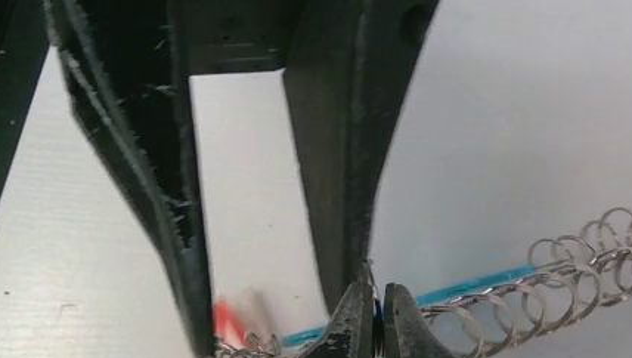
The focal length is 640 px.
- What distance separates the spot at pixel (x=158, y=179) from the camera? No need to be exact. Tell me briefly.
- About 134 millimeters from the camera.
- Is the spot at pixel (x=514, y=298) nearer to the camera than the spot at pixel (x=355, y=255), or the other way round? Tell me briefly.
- The spot at pixel (x=355, y=255), it seems.
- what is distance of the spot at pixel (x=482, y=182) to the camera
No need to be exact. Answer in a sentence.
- The camera is 318 millimeters from the spot at pixel (x=482, y=182).
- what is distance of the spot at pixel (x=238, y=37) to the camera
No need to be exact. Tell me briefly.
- Depth: 174 millimeters.
